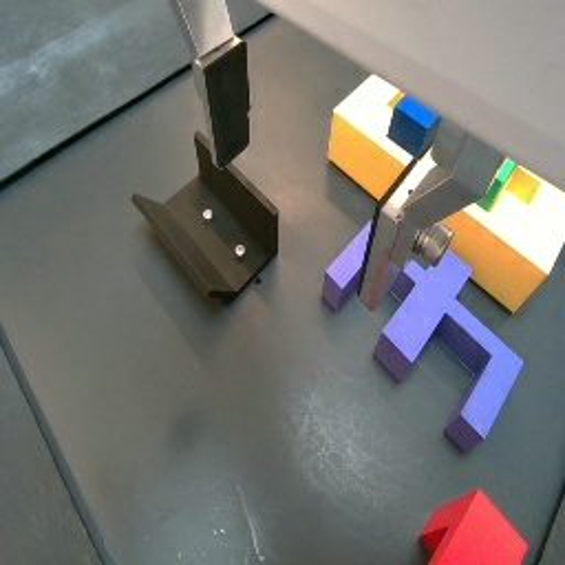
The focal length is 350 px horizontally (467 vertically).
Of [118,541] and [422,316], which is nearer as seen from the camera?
[118,541]

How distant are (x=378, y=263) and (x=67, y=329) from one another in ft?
0.982

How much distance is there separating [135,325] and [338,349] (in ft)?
0.615

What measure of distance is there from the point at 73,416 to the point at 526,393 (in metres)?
0.385

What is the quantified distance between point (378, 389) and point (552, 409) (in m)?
0.148

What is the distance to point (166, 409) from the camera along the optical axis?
0.286 metres

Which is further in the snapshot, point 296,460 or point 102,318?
point 102,318

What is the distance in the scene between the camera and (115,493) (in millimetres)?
258

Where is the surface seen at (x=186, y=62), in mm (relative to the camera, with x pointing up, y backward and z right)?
(231, -481, -126)

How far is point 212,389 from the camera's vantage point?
0.965 ft

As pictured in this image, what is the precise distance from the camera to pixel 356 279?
0.324 meters

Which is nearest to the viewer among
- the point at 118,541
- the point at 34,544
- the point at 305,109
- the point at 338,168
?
the point at 34,544

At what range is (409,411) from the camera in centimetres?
28.8

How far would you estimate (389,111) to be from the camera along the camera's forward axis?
0.370 metres

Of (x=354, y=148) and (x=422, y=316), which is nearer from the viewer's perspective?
(x=422, y=316)

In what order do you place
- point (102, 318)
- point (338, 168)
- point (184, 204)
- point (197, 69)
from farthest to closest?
point (338, 168)
point (184, 204)
point (102, 318)
point (197, 69)

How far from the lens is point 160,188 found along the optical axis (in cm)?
39.2

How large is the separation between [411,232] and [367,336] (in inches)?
8.48

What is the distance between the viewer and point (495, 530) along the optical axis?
7.59 inches

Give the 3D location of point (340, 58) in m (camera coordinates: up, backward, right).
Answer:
(0.249, -0.509, 0.096)

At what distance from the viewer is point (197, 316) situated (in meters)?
0.323

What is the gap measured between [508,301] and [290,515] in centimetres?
24.8

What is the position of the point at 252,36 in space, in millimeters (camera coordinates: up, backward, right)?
(285, -530, -36)
